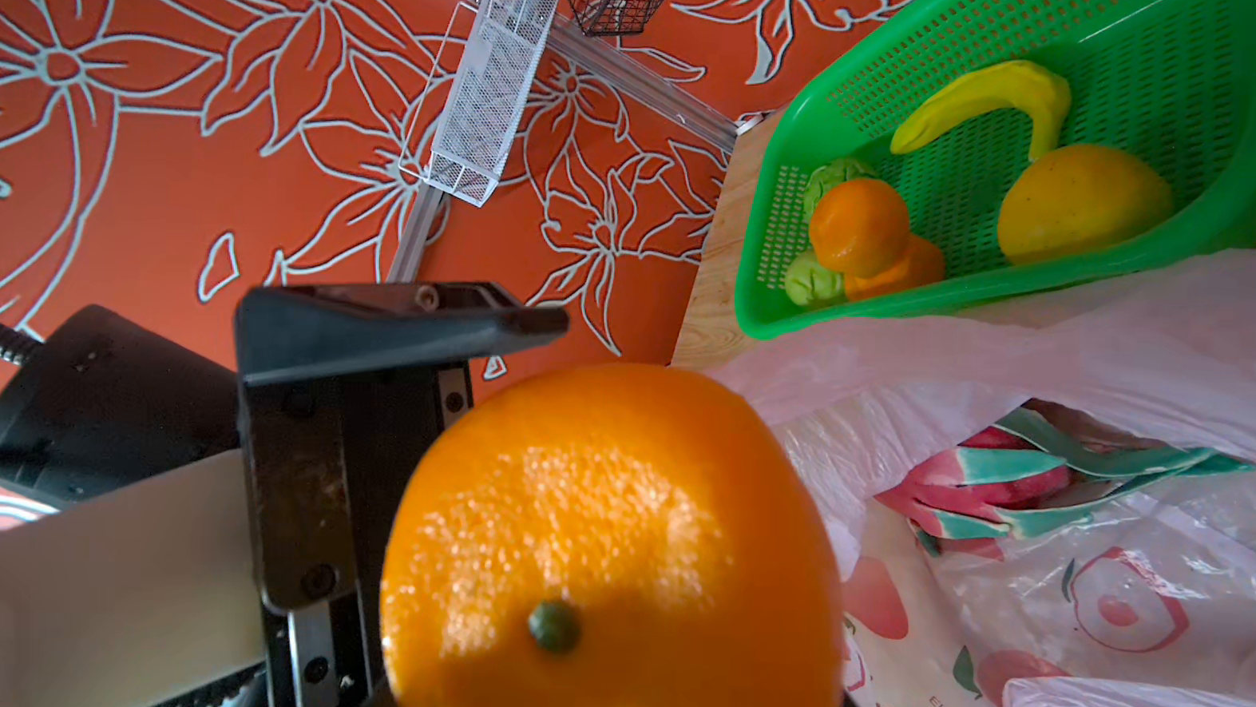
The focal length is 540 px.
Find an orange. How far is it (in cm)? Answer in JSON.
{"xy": [607, 576], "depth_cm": 6.7}
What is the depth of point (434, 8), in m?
0.78
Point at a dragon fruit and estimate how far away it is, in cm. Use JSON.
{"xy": [1022, 487], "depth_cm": 30.2}
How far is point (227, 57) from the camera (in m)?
0.69
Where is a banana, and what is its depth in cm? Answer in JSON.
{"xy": [979, 100], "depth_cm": 44.0}
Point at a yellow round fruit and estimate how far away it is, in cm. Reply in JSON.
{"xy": [1080, 204], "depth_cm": 29.8}
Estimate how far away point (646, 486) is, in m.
0.07
